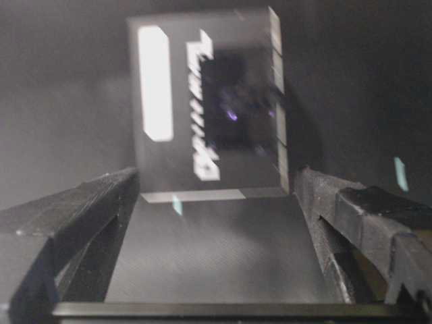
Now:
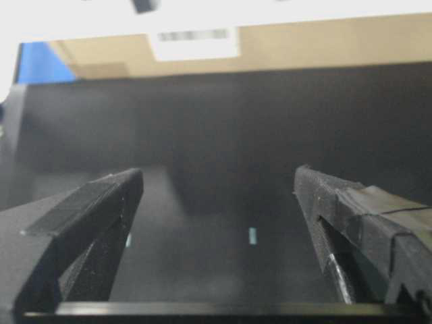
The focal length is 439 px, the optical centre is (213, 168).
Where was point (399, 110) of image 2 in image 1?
out of view
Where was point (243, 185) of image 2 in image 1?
[362, 77]
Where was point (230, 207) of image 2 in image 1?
[344, 120]
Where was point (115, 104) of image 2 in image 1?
out of view
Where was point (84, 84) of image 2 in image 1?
out of view
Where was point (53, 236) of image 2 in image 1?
on the gripper
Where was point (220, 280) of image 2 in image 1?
hidden
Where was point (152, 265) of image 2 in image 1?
[222, 234]
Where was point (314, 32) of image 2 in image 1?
out of view
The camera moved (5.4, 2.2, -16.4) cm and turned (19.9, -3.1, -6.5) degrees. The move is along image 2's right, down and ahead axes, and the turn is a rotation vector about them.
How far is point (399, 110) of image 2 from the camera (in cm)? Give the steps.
In image 1: out of view, so can't triangulate
Depth ≈ 37.4 cm
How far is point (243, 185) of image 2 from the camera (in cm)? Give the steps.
In image 1: (362, 77)
Lens distortion: small
Corrected for the turn = (362, 77) rotated by (-19.9, 3.1, 6.5) degrees = (389, 250)
Disparity in x = 389 − 243 = 146 px
Pixels from centre = 389 − 213 = 176 px
Depth = (focal length × move right − pixels from centre × move ahead) / disparity = (439 × 5.4 − 176 × (-16.4)) / 146 = (2370.6 − (-2886.4)) / 146 = 5257 / 146 = 36.0 cm
